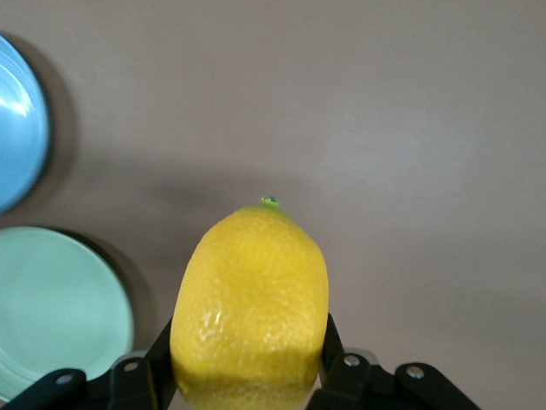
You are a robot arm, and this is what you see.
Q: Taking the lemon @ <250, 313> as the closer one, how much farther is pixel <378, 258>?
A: approx. 22.7 cm
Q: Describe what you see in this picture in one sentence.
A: A yellow lemon is held between black gripper fingers above a plain greyish surface, with a blue round dish and a pale green round dish at the left.
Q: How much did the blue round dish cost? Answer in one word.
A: Unknown
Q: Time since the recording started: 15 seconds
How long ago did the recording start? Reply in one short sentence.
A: The recording started 15 seconds ago.
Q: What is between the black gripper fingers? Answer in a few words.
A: A yellow lemon
